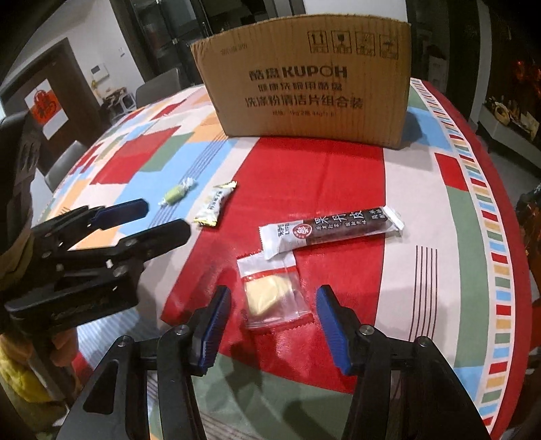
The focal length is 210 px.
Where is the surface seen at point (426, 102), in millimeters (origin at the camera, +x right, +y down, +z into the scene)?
(302, -259, 266)

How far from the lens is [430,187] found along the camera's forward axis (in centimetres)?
16.2

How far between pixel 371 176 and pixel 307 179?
6.4 cm

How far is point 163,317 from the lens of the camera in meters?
0.147

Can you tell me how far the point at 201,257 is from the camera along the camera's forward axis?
17.2 cm

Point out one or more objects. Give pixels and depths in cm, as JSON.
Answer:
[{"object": "cardboard box", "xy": [311, 81], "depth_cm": 16.6}, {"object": "table", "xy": [423, 270], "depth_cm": 12.5}, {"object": "white-and-gold packet", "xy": [215, 207], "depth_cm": 18.7}, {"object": "long dark-and-white bar", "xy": [333, 228], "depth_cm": 14.2}, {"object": "green twist-wrapped candy", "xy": [177, 194], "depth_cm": 21.6}]

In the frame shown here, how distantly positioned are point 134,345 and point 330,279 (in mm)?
125

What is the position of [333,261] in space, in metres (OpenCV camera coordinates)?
(0.044, 0.020, 0.146)

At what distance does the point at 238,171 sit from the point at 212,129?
0.152m

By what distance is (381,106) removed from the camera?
0.160m

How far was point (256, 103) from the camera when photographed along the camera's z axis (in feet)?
0.689

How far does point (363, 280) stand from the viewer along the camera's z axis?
13.4 centimetres

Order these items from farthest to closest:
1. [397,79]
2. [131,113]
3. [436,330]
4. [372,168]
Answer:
[131,113]
[372,168]
[397,79]
[436,330]

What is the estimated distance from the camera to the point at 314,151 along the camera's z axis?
0.721 feet

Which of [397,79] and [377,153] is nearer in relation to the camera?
[397,79]

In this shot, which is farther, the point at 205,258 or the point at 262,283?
the point at 205,258

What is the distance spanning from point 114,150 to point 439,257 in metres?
0.744

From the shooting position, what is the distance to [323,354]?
0.113 m
